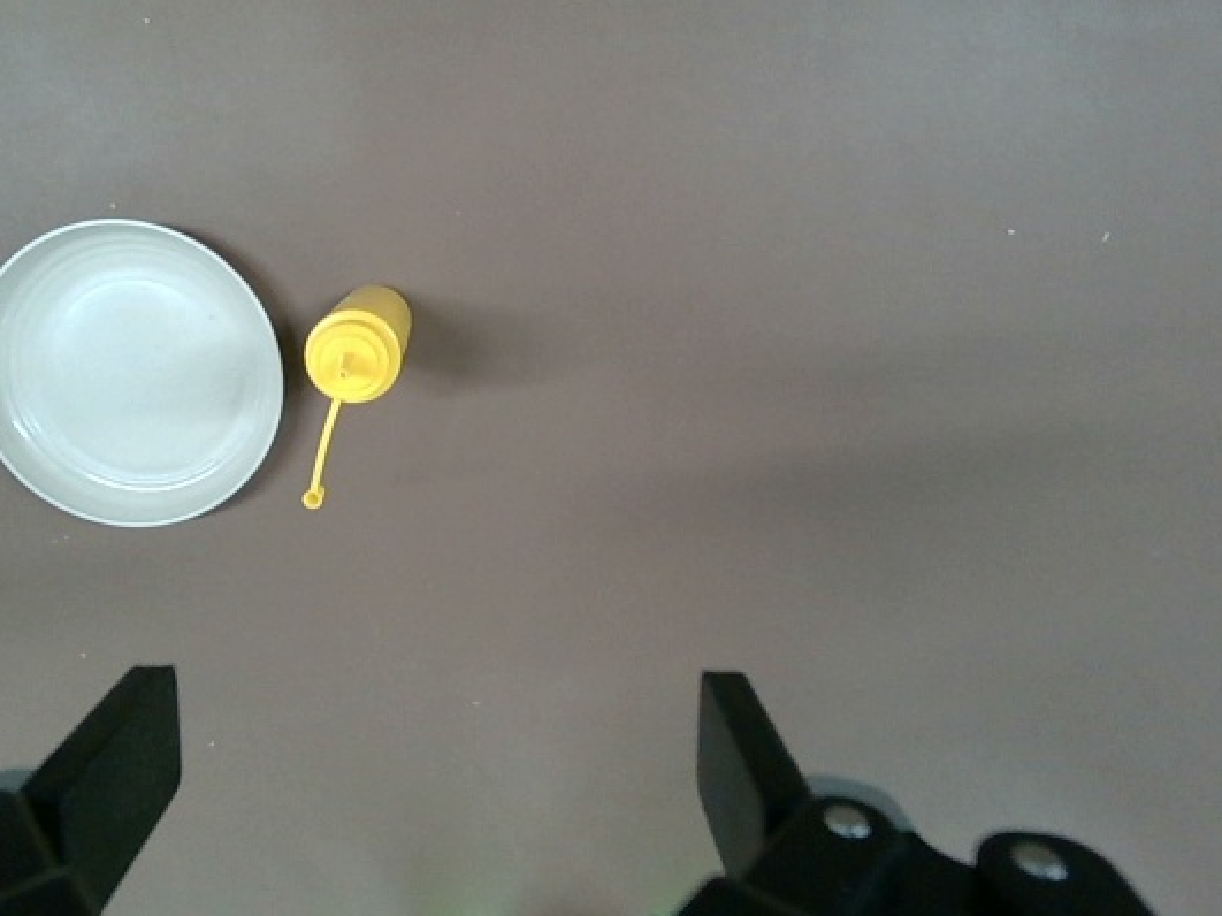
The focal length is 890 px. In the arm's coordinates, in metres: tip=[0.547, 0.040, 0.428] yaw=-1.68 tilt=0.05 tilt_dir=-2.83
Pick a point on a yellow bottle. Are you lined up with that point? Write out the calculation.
Yellow bottle: pixel (357, 341)
Going straight down, the gripper lands at: (468, 353)
Error right in the picture ≈ -0.051 m
Error up in the picture ≈ 0.029 m
Picture right, in the arm's axes = (cos(yaw), sin(yaw)) = (cos(-1.68), sin(-1.68)) = (-0.109, -0.994)
Picture up, in the arm's axes = (-sin(yaw), cos(yaw)) = (0.994, -0.109)
Move = error right × picture right + error up × picture up = -0.051 × (-0.109, -0.994) + 0.029 × (0.994, -0.109) = (0.034, 0.048) m
New position = tip + move = (0.547, 0.040) + (0.034, 0.048) = (0.581, 0.088) m
Distance to move = √(0.034² + 0.048²) = 0.059 m
Lined up (within 0.02 m)? 0.059 ≥ 0.02, so no
